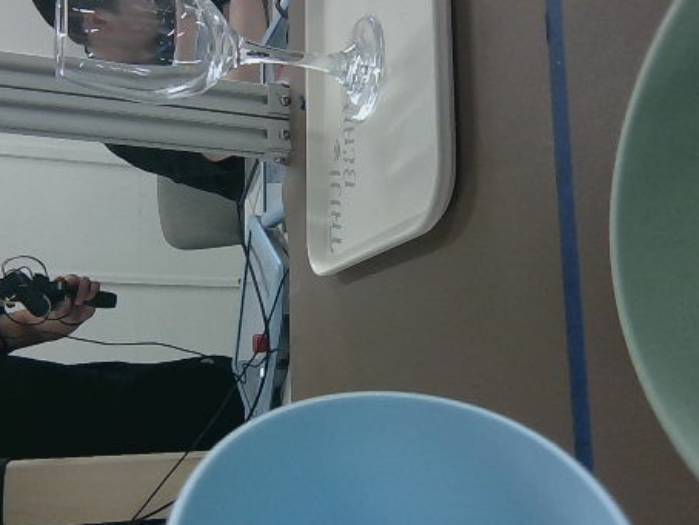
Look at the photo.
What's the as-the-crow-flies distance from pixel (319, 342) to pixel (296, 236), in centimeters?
11.0 cm.
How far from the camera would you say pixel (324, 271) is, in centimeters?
51.7 cm.
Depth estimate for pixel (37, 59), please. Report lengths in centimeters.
58.3 cm.
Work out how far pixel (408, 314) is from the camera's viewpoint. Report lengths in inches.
16.2 in.
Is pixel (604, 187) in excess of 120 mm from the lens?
Yes.
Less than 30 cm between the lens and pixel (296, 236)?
No.
